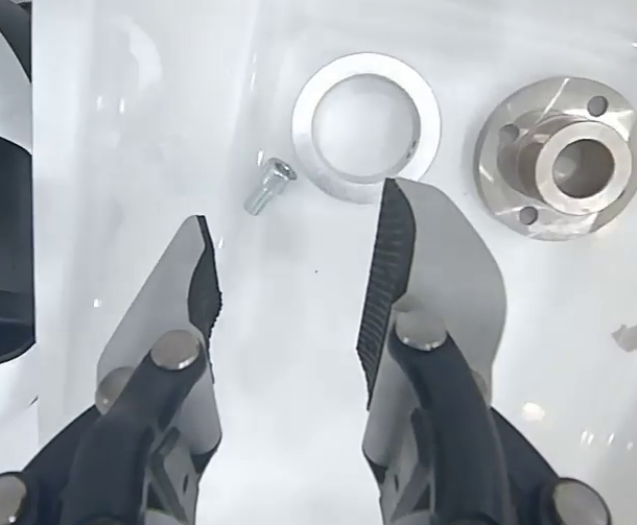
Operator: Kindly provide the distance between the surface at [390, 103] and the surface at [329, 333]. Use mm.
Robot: Straight line: 99 millimetres.
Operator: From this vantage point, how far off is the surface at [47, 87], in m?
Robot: Roughly 0.184 metres.
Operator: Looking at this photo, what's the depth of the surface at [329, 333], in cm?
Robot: About 22.3 centimetres from the camera.
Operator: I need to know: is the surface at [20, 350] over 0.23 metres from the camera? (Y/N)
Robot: Y
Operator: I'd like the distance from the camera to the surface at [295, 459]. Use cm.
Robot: 24.6 centimetres or so.
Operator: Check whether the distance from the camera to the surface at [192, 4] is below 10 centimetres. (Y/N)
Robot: N
